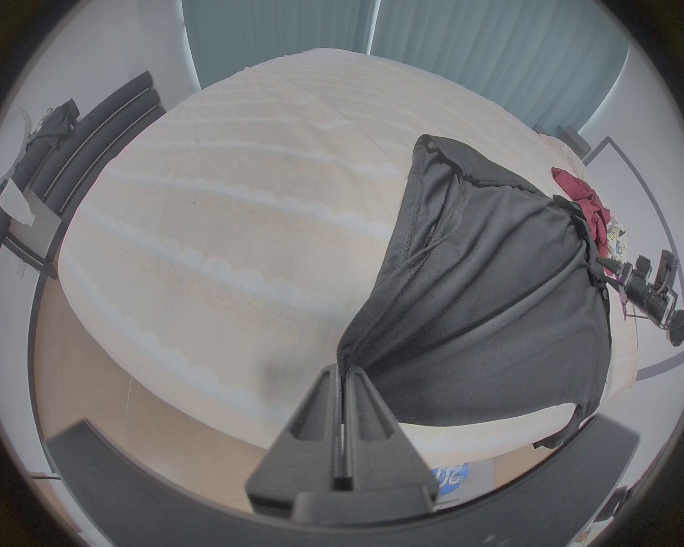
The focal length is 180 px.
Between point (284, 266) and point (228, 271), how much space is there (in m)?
0.043

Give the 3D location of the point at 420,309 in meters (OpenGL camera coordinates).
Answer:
(0.056, -0.026, -0.122)

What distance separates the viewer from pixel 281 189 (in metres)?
0.161

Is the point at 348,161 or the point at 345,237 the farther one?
the point at 348,161

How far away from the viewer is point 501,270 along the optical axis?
0.144 m

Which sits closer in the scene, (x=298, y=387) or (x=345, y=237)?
(x=298, y=387)

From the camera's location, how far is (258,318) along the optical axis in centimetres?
11.8

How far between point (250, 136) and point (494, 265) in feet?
1.046

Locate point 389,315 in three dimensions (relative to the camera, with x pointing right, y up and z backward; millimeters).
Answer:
(32, -28, -118)

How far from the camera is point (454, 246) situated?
151mm

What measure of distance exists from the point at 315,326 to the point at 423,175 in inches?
7.72

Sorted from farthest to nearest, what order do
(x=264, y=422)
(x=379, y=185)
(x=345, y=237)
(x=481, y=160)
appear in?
1. (x=481, y=160)
2. (x=379, y=185)
3. (x=345, y=237)
4. (x=264, y=422)

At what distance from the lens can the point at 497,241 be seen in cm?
15.5

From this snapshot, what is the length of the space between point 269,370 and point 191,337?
0.209ft

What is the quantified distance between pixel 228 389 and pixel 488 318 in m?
0.203

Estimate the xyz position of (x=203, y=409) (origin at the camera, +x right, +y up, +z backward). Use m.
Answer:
(-0.095, -0.095, -0.091)

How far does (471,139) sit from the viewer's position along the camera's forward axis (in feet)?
0.879

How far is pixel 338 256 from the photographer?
142mm

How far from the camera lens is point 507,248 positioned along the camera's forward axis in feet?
0.506

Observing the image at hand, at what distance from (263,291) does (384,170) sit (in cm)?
17.2

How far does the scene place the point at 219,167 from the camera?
167 mm

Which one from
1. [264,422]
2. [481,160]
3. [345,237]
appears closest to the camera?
[264,422]

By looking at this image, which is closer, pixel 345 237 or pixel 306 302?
pixel 306 302
